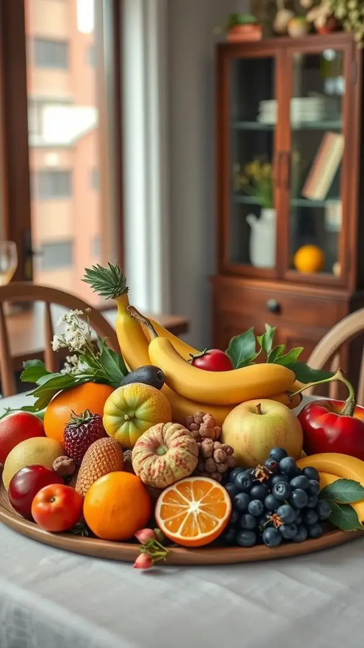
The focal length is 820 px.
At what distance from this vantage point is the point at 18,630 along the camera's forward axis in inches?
34.9

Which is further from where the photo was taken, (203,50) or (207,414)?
(203,50)

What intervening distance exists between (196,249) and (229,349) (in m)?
2.39

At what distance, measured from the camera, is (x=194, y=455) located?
0.99 metres

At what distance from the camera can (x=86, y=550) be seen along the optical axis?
97 cm

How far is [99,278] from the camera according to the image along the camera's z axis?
1.18m

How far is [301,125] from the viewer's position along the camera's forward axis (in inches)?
127

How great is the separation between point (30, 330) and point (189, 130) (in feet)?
4.64

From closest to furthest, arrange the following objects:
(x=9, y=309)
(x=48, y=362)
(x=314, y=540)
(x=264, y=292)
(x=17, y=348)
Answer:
1. (x=314, y=540)
2. (x=48, y=362)
3. (x=17, y=348)
4. (x=9, y=309)
5. (x=264, y=292)

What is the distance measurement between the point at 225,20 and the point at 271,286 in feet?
4.06

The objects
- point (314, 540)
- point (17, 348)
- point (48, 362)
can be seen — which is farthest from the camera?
point (17, 348)

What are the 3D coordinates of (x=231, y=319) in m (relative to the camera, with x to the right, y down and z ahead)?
(0.21, -0.02, 3.48)

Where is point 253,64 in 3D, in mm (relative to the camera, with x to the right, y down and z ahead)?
(288, -1043, 3309)

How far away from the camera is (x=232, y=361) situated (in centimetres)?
130

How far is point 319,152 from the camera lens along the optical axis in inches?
127

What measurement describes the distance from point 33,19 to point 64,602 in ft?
8.53

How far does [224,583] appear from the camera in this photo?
907 mm

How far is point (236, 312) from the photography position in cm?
345

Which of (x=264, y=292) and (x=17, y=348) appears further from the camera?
(x=264, y=292)

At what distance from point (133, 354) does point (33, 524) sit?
0.30 m

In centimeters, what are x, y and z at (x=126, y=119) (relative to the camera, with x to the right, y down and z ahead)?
(-23, -84, 341)

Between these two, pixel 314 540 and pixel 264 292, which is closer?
pixel 314 540

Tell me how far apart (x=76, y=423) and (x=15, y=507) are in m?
0.13
